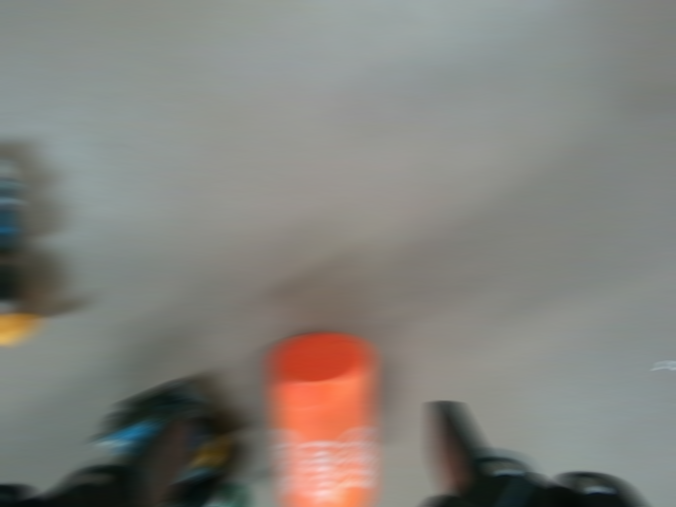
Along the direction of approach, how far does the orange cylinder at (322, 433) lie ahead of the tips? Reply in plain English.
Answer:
The remaining forward travel before the fingers are even with the orange cylinder at (322, 433) is 1.8 centimetres.
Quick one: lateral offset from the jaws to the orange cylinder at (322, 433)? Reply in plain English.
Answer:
Lining my fingers up with the orange cylinder at (322, 433) takes a sideways move of 0.2 centimetres to the right.
